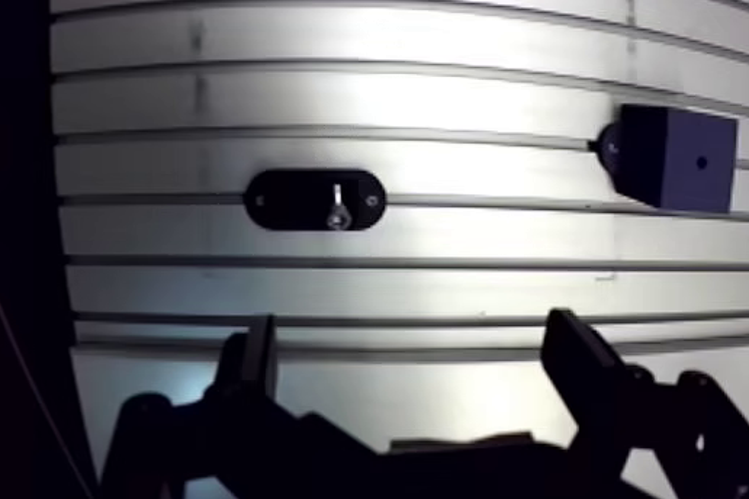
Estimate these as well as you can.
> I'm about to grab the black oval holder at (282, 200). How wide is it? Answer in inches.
From the image, the width of the black oval holder at (282, 200) is estimated at 1.8 inches.
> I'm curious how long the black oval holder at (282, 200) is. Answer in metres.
The span of the black oval holder at (282, 200) along its longest direction is 0.106 metres.
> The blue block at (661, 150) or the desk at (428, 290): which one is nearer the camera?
Out of the blue block at (661, 150) and the desk at (428, 290), closest to the camera is the blue block.
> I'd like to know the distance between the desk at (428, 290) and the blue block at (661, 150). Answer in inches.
Measured in 3D, the distance from the desk at (428, 290) to the blue block at (661, 150) is 8.4 inches.
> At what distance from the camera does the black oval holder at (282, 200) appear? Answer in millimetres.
The black oval holder at (282, 200) lies at roughly 403 millimetres from the camera.
